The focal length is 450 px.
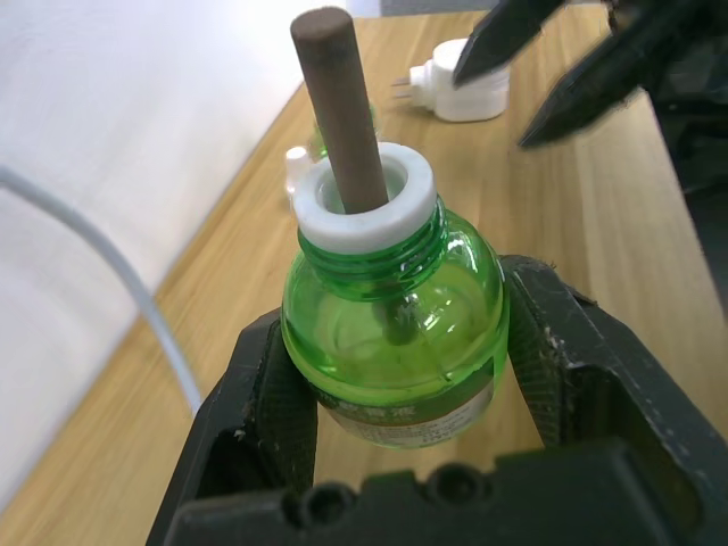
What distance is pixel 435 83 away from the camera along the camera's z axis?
12.40 inches

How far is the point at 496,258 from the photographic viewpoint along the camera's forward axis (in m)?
0.09

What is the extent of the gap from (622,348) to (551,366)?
0.034 feet

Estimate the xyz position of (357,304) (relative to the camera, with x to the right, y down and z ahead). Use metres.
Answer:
(-0.001, 0.005, 0.074)

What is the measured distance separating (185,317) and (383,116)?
0.21 meters

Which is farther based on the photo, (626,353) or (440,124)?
(440,124)

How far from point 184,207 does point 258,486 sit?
0.21m

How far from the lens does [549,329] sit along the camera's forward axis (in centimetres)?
7.0

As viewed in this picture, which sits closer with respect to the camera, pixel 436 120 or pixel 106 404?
pixel 106 404

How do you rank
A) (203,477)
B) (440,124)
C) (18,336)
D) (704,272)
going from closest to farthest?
(203,477)
(18,336)
(704,272)
(440,124)

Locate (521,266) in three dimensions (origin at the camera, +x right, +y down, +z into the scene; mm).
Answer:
(31, -1, 87)

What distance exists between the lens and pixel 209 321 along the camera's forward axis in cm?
21.5

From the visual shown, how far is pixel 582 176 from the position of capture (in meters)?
0.29

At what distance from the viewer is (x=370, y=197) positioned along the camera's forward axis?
0.227ft

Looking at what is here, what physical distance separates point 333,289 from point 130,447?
16.1cm

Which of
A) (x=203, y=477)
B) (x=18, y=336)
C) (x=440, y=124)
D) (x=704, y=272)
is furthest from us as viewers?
(x=440, y=124)

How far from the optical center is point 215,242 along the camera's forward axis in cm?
25.2

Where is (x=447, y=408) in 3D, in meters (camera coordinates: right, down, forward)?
(0.015, 0.024, 0.079)

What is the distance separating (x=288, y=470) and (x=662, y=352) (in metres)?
0.20

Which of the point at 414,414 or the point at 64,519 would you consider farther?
the point at 64,519

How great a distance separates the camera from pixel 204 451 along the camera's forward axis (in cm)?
6.4

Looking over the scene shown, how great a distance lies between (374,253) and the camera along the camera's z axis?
67mm

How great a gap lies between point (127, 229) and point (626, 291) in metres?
0.25
